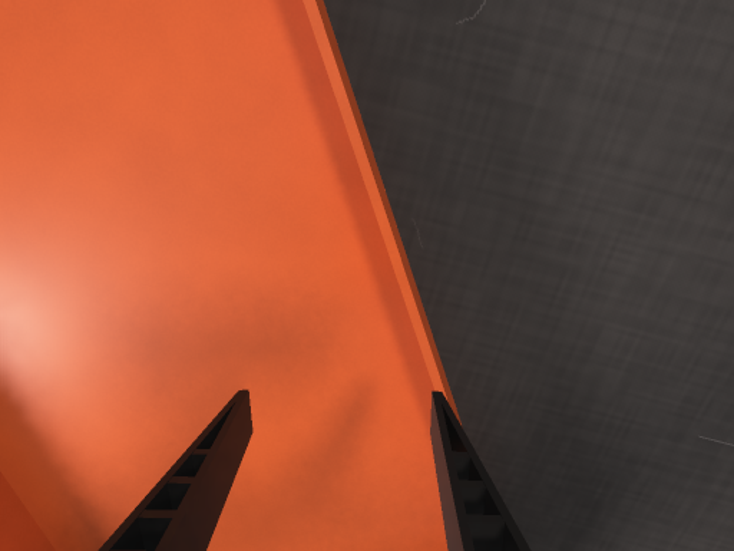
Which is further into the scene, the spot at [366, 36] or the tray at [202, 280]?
The tray at [202, 280].
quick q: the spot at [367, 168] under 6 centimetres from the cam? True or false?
False.
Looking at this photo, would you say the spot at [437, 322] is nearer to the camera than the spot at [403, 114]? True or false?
False.
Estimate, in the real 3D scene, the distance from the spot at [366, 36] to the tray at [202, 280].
9.6 centimetres.
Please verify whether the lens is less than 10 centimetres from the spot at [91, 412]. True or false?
False.
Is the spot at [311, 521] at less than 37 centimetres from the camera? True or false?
True.
